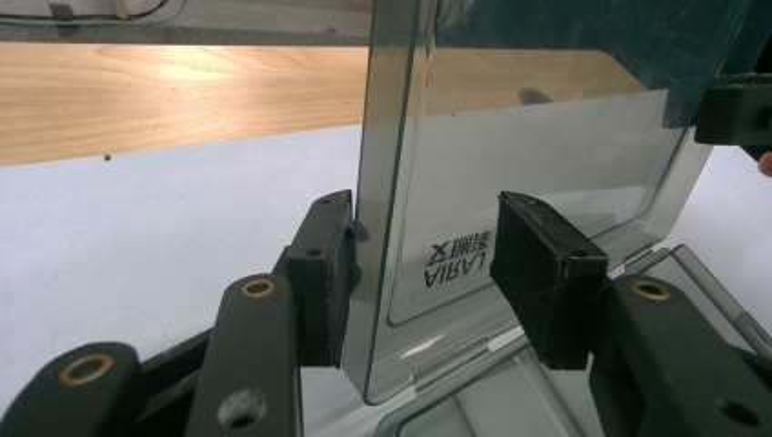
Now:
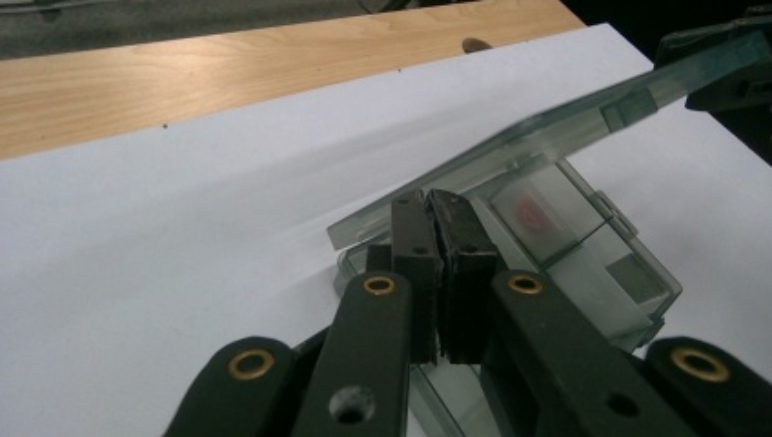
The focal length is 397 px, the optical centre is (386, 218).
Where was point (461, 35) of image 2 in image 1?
[517, 84]
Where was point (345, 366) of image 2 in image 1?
on the gripper
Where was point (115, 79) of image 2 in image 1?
[60, 84]
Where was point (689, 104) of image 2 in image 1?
moved
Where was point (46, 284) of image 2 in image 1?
out of view
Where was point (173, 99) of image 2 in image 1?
[140, 120]
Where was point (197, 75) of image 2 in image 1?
[182, 92]
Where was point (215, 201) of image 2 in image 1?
[163, 289]
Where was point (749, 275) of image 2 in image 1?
out of view
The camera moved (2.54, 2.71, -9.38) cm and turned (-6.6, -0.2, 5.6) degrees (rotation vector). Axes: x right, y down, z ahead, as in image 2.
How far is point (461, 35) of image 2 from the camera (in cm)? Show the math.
Match in image 1: (517, 84)
Lens distortion: small
With the camera's turn undone = (517, 84) rotated by (6.6, 0.2, -5.6) degrees = (508, 17)
Parallax in x = 508 − 461 = 47 px
Pixels from centre = 508 − 386 = 122 px
Depth = (focal length × move right − pixels from centre × move ahead) / parallax = (397 × 2.54 − 122 × (-9.38)) / 47 = (1008.38 − (-1144.36)) / 47 = 2152.74 / 47 = 45.8 cm
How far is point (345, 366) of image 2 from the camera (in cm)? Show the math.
Match in image 1: it moves with the camera, so can't triangulate
Depth ≈ 5.4 cm
